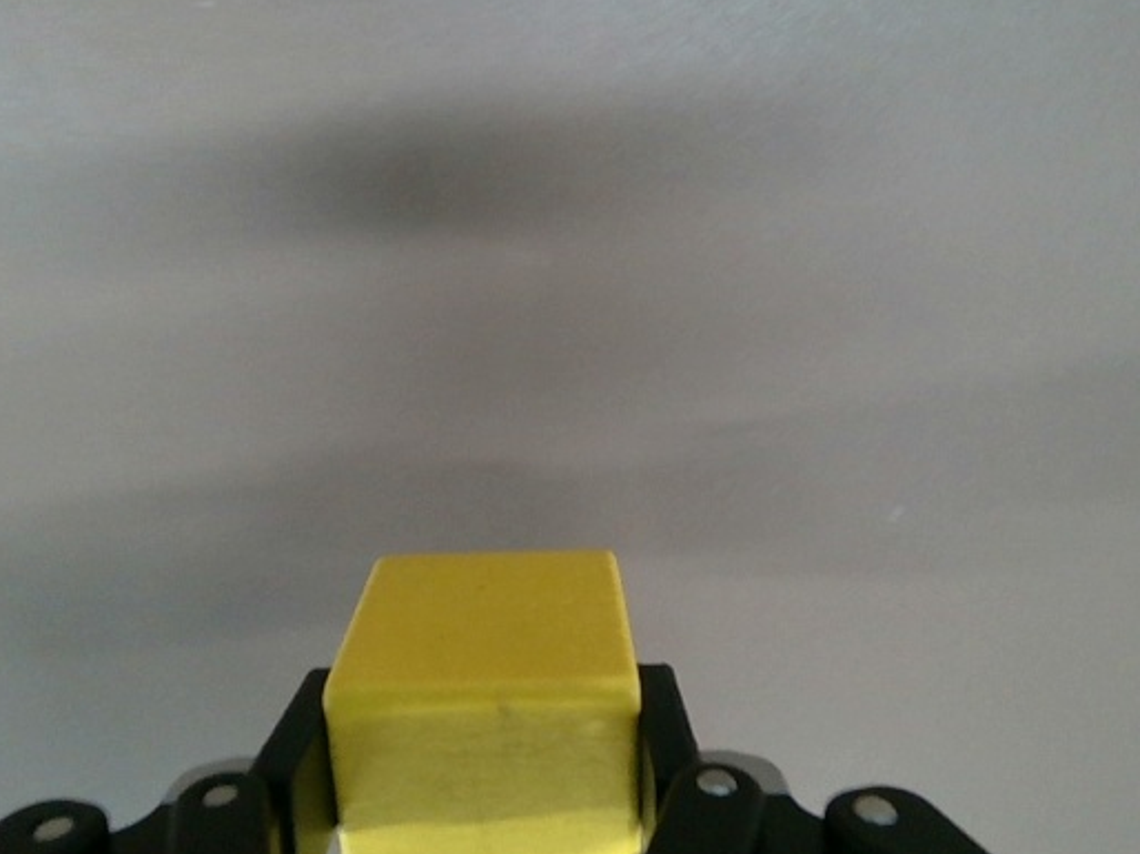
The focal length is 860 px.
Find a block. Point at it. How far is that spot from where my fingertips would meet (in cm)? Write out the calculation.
Where the fingertips would meet: at (490, 706), depth ≈ 16.4 cm
Block: at (484, 679), depth ≈ 13.2 cm
Ahead = object depth − fingertip depth = 13.2 − 16.4 = -3.2 cm
Right of the fingertips ≈ 0.1 cm
Down from the fingertips ≈ -1.6 cm
Total distance = √(ahead² + right² + down²) = √((-3.2)² + 0.1² + (-1.6)²) = 3.6 cm
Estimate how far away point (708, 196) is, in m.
0.22
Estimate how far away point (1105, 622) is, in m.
0.26
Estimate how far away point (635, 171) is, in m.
0.22
